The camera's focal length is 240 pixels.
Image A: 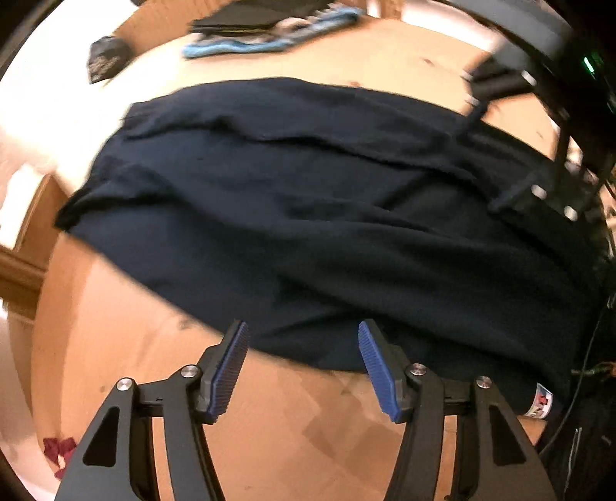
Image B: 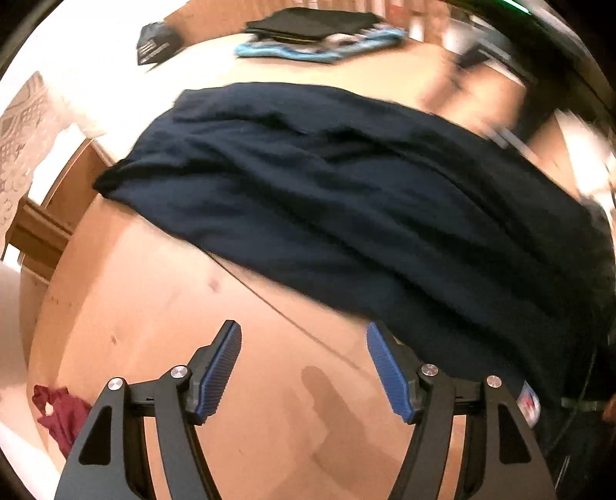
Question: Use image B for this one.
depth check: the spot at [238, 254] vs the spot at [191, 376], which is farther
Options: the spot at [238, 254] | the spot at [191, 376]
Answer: the spot at [238, 254]

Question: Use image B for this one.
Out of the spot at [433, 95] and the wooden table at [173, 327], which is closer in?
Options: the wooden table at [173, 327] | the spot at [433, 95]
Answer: the wooden table at [173, 327]

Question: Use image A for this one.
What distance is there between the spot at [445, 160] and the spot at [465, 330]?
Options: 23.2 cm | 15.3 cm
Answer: 15.3 cm

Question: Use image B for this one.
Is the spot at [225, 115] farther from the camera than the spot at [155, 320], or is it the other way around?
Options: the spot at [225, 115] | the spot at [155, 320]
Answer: the spot at [225, 115]

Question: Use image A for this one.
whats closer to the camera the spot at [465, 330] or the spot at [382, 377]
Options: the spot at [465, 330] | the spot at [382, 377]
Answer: the spot at [382, 377]

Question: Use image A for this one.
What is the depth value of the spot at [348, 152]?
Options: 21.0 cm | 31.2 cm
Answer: 21.0 cm

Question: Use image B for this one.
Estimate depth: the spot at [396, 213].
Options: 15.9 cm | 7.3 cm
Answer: 15.9 cm

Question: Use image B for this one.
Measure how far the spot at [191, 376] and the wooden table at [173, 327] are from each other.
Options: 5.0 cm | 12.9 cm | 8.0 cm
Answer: 12.9 cm

